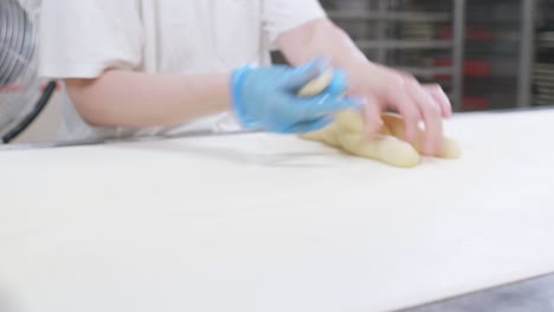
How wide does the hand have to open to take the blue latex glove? Approx. 0.09 m.
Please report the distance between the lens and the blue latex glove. Approx. 1.23 m.
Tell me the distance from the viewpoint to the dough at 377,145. Approx. 1.30 m.
